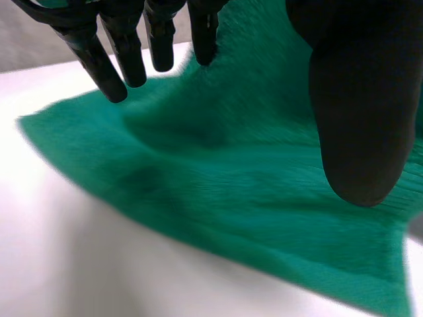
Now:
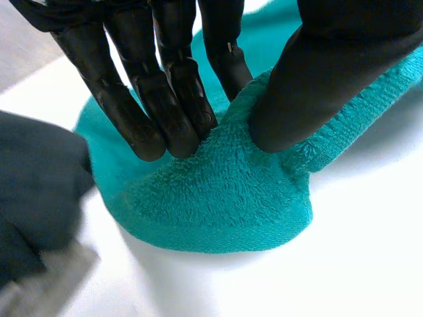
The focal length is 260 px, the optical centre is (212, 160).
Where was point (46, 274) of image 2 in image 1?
out of view
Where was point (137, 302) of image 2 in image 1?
out of view
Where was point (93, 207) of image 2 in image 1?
out of view
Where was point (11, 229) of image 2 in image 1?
out of view
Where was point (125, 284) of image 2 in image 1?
out of view
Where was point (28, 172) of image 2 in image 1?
out of view
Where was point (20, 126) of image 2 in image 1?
out of view
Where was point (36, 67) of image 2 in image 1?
out of view
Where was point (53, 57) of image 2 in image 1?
out of view
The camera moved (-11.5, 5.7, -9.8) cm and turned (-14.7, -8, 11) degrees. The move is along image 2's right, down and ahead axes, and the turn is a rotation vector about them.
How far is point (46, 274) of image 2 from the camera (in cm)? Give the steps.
Same point in image 1: out of view, so can't triangulate
Depth by eye: about 22.2 cm
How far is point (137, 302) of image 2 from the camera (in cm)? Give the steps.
Same point in image 1: out of view, so can't triangulate
Depth by eye: about 20.1 cm
